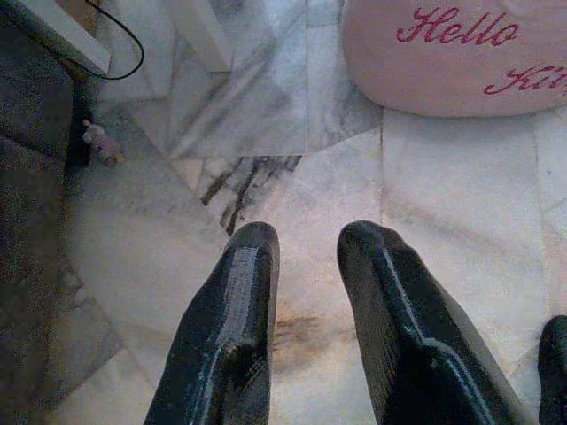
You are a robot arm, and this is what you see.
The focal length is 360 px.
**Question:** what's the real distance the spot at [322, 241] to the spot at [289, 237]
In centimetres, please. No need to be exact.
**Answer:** 6

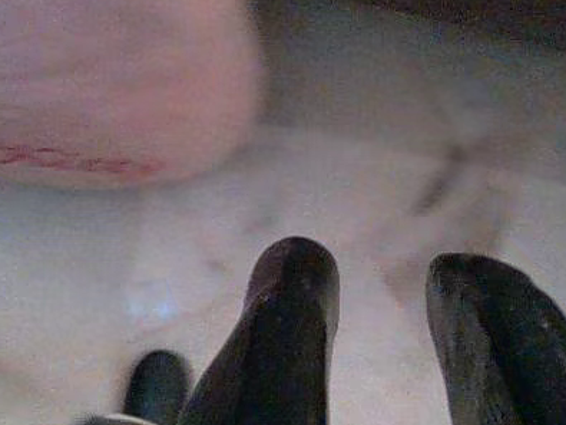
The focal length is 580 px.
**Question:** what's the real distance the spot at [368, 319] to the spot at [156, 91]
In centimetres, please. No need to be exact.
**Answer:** 35

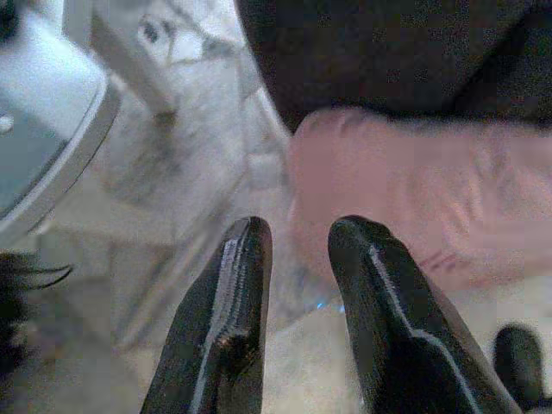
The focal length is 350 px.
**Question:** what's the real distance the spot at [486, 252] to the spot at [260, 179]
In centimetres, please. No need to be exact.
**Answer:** 40

